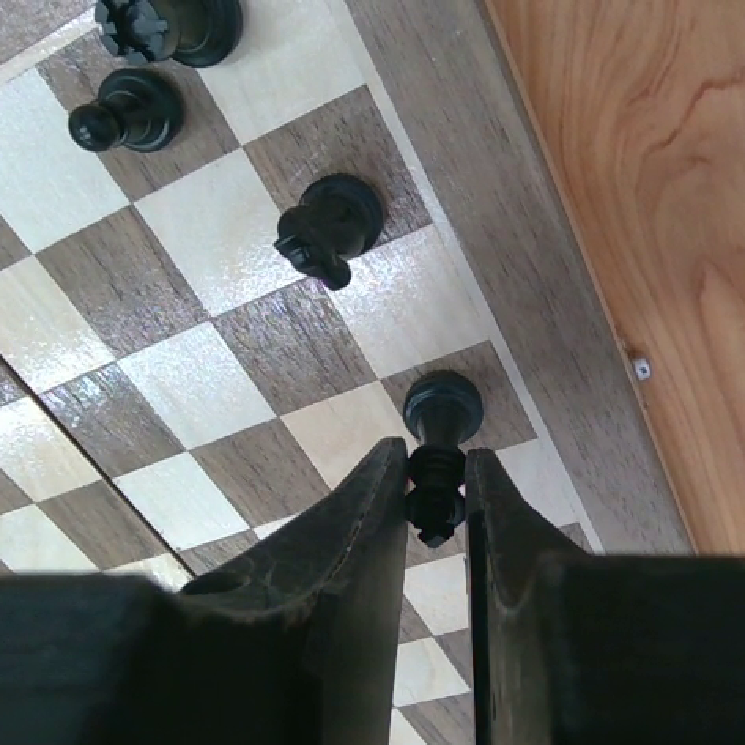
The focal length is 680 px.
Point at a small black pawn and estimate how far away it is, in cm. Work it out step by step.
Position in the image: (133, 117)
Edge pixels: (73, 111), (183, 111)
Apparent size = 183 - 73 = 110 px
True size ≈ 2.2 cm
Distance = focal length * true size / apparent size = 680 * 2.2 / 110 = 13.6 cm
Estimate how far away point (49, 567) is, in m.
0.214
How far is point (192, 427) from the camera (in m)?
0.179
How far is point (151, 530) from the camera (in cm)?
20.0
